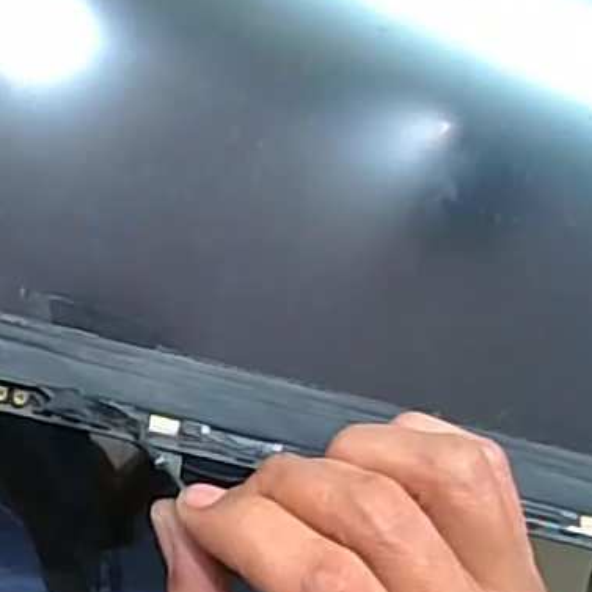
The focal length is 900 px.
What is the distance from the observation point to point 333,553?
0.718 feet

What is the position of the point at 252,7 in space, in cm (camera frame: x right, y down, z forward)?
(-3.9, -24.7, 75.7)

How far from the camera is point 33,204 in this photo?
10.57 inches

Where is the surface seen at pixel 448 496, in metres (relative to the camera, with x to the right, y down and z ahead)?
(0.036, 0.048, 0.233)

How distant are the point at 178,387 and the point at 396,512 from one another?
8.2 centimetres

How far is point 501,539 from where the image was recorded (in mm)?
238

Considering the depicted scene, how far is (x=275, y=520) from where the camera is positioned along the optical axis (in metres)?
0.227

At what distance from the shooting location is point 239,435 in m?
0.283

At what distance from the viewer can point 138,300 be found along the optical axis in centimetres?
27.5

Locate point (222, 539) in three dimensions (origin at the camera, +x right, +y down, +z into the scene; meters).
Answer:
(-0.019, 0.060, 0.230)

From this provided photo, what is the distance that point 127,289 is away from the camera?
0.899 ft

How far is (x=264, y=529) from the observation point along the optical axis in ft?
0.741

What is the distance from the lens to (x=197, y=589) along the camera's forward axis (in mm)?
250
